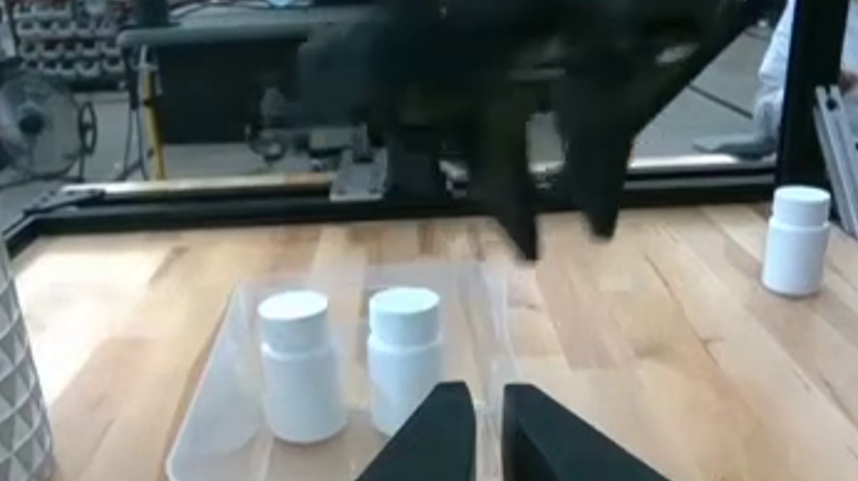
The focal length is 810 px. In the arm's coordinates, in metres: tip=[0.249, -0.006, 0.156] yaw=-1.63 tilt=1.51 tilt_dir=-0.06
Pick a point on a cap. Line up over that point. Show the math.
Cap: at (402, 308)
Spot straight below the gripper: below the picture
Gap right in the picture ≈ -0.021 m
Gap up in the picture ≈ 0.276 m
Picture right, in the arm's axes = (cos(yaw), sin(yaw)) = (cos(-1.63), sin(-1.63)) = (-0.059, -0.998)
Picture up, in the arm's axes = (-sin(yaw), cos(yaw)) = (0.998, -0.059)
Move = gap right × picture right + gap up × picture up = -0.021 × (-0.059, -0.998) + 0.276 × (0.998, -0.059) = (0.277, 0.005) m
New position = tip + move = (0.249, -0.006) + (0.277, 0.005) = (0.526, -0.001) m
Distance to move = √(0.277² + 0.005²) = 0.277 m
Already lined up (within 0.02 m)? 0.277 ≥ 0.02, so no
